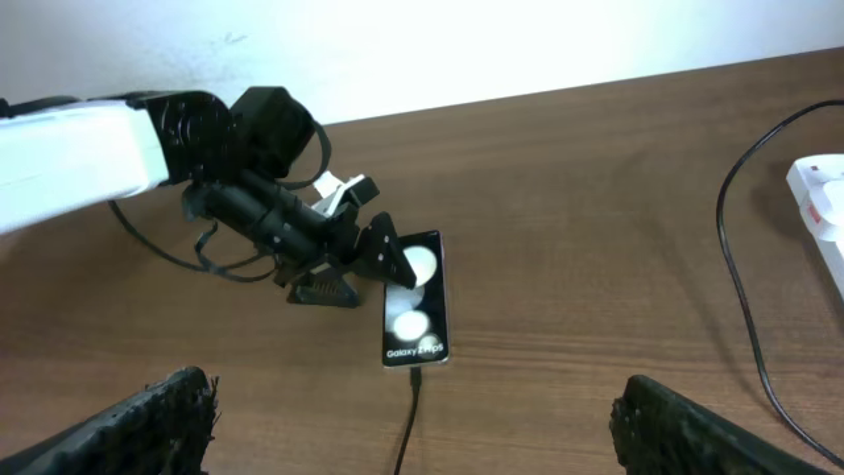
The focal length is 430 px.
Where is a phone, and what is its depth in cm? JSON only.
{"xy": [414, 345], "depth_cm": 44.5}
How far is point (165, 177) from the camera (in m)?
0.288
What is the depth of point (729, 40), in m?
0.546
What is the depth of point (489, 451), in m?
0.371
